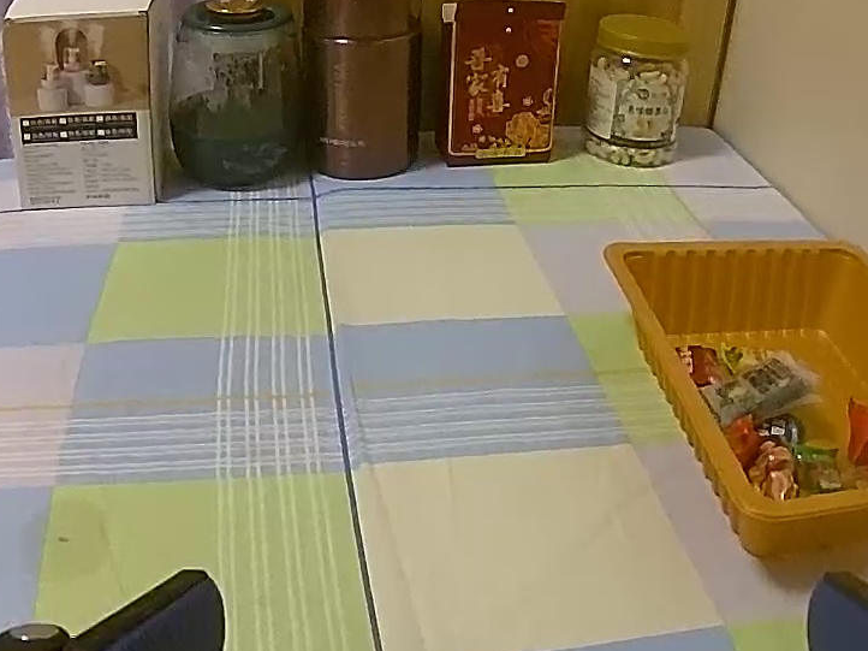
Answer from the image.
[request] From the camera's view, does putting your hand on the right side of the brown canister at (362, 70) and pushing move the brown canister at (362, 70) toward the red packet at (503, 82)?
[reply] no
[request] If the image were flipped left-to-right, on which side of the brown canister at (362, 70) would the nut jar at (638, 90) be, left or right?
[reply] left
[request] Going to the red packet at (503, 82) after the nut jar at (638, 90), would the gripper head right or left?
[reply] left
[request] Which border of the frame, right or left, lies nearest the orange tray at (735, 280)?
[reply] right
